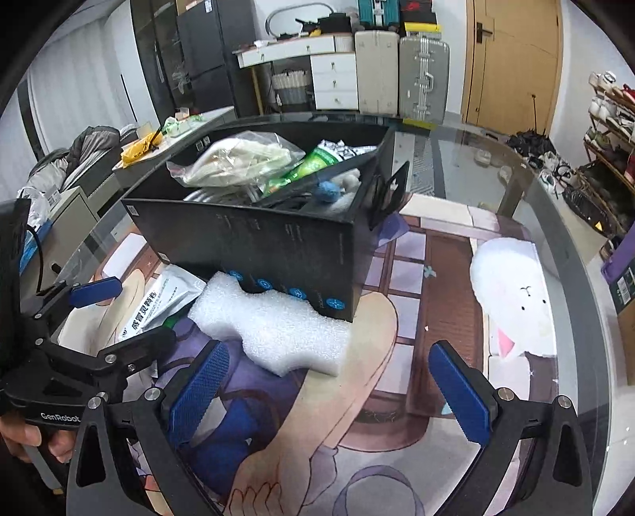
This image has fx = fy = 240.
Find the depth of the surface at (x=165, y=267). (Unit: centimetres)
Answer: 18 cm.
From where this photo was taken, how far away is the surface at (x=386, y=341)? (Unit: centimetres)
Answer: 13 cm.
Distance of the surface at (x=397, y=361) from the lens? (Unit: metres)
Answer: 0.12 m.
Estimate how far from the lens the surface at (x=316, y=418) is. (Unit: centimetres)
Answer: 11 cm.
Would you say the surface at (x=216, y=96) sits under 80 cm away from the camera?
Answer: No.
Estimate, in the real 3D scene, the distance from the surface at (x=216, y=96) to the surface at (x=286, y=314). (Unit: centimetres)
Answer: 246 cm.
